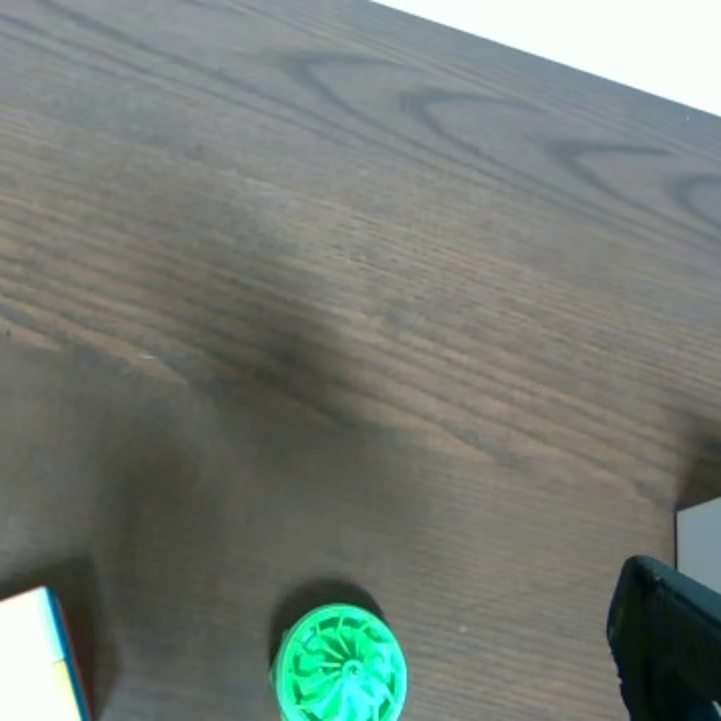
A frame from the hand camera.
Tell me the gap between the fingertips and the round green toy. No need to be exact. Spell it out. Answer: eighteen centimetres
